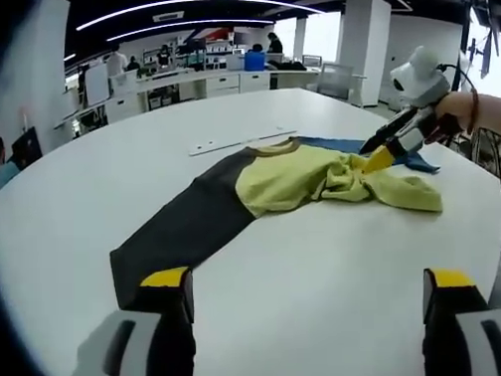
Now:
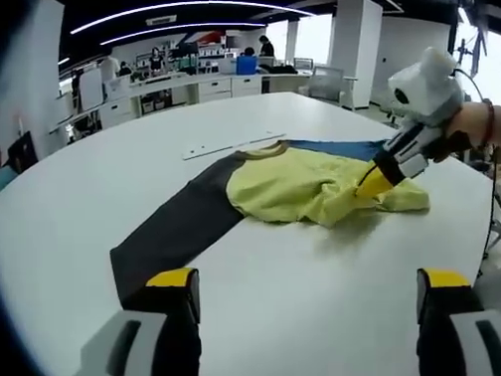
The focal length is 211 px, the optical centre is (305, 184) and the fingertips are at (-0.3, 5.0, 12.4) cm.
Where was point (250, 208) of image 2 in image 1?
[260, 204]
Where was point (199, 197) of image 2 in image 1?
[206, 195]
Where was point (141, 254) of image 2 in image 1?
[144, 255]
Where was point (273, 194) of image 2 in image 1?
[283, 190]
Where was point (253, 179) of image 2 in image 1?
[263, 175]
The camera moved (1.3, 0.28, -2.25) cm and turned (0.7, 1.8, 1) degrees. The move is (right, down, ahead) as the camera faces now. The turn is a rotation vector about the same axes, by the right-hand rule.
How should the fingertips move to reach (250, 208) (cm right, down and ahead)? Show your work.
Same point in image 1: (260, 204)
Lens distortion: small
Without the rotation = (260, 204) rotated by (-0.7, -1.8, -1) degrees = (253, 208)
Parallax in x = 253 - 250 = 3 px, too small to triangulate
Depth by eye: about 30.5 cm
Right of the camera: about -8.2 cm
Down from the camera: about 3.6 cm
Offset = (right, down, depth) - fingertips = (-8.2, 3.6, 30.5) - (-0.3, 5.0, 12.4) = (-7.9, -1.4, 18.1) cm
If I closed now, would that point be between the fingertips? no
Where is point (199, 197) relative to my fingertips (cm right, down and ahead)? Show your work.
Same point in image 1: (206, 195)
Lens distortion: too large to triangulate
Depth by eye: about 32.2 cm
Right of the camera: about -17.9 cm
Down from the camera: about 2.3 cm
Offset = (right, down, depth) - fingertips = (-17.9, 2.3, 32.2) - (-0.3, 5.0, 12.4) = (-17.6, -2.7, 19.8) cm
If I closed now, would that point be between the fingertips? no
